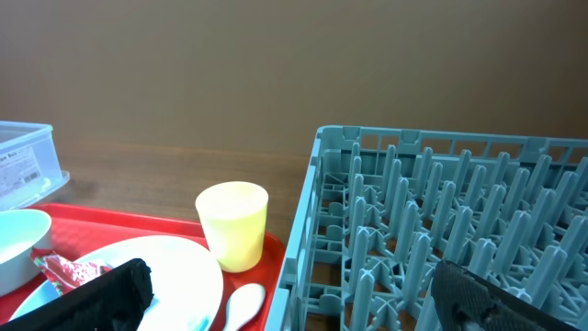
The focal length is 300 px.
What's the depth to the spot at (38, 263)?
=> about 28.7 centimetres
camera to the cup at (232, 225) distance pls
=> about 29.6 centimetres
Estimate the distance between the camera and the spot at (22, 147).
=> about 44.3 centimetres
